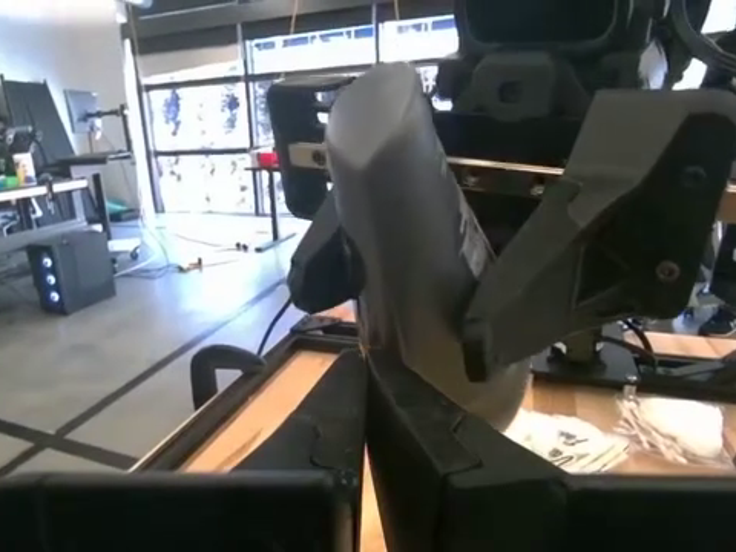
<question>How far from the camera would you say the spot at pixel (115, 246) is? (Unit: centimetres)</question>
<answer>416.1 centimetres</answer>
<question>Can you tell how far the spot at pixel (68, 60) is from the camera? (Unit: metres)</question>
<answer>4.297 metres</answer>
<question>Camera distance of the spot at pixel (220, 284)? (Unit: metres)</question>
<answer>3.778 metres</answer>
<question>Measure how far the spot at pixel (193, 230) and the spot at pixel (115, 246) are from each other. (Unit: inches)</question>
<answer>35.9 inches</answer>
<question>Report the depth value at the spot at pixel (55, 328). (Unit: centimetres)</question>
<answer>301.6 centimetres</answer>
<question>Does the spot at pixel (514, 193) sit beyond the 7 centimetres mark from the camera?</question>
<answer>Yes</answer>
